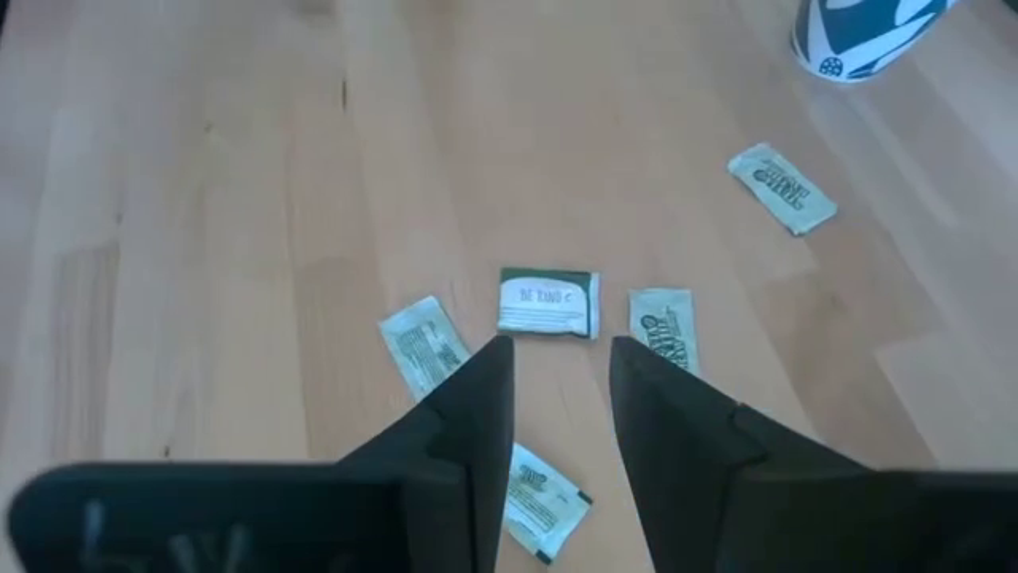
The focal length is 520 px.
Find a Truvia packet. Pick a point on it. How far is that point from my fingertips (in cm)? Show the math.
Where the fingertips would meet: pixel (557, 372), depth ≈ 10.9 cm
Truvia packet: pixel (549, 300), depth ≈ 27.1 cm
Ahead = object depth − fingertip depth = 27.1 − 10.9 = 16.2 cm
Right of the fingertips ≈ 1.1 cm
Down from the fingertips ≈ -1.0 cm
Straight-line distance = √(ahead² + right² + down²) = √(16.2² + 1.1² + (-1.0)²) = 16.3 cm
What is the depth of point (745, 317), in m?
0.270
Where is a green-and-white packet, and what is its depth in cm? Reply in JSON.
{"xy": [662, 327], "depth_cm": 26.6}
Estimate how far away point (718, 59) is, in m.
0.353
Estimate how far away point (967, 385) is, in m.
0.255
